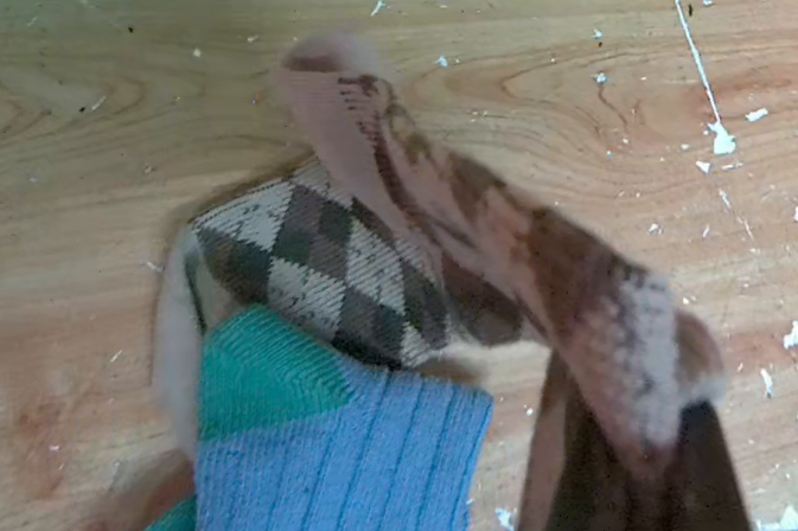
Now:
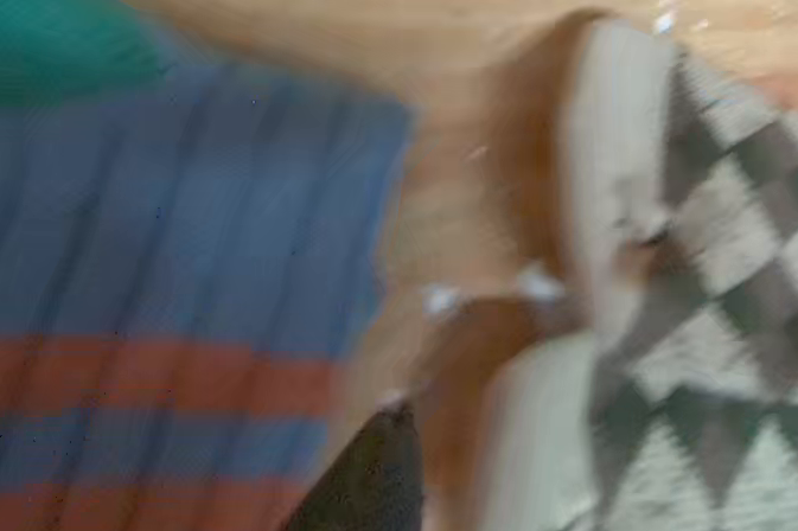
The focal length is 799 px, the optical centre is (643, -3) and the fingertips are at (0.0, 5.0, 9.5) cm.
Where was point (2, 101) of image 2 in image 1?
[269, 424]
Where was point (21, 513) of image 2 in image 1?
out of view
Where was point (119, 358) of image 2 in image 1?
out of view
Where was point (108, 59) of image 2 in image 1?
[322, 391]
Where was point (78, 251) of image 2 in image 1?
[310, 514]
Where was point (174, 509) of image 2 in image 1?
out of view
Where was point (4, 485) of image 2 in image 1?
out of view
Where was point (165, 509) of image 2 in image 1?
out of view
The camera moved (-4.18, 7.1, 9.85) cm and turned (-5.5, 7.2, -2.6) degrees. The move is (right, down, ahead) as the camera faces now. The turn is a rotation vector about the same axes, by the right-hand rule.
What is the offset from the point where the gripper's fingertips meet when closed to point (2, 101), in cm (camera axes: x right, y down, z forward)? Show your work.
In image 1: (269, 424)
Lens distortion: small, but non-square pixels can throw off triangulation
Depth by eye ≈ 13.1 cm
Right of the camera = (x - centre x) * depth / focal length = (2 - 643) * 13.1 / 799 = -10.5 cm
Down from the camera = (y - centre y) * depth / focal length = (101 - (-3)) * 13.1 / 799 = 1.7 cm
From the fingertips = (right, down, depth) - fingertips = (-10.5, 1.7, 13.1) - (0.0, 5.0, 9.5) = (-10.5, -3.3, 3.6) cm
If I closed now, would that point be between the fingertips? no
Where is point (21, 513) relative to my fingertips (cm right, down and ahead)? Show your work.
In image 1: out of view, so can't triangulate
Depth by eye ≈ 11.6 cm
Right of the camera ≈ -9.1 cm
Down from the camera ≈ 7.1 cm
From the fingertips = (right, down, depth) - fingertips = (-9.1, 7.1, 11.6) - (0.0, 5.0, 9.5) = (-9.1, 2.1, 2.1) cm
If I closed now, would that point be between the fingertips? no
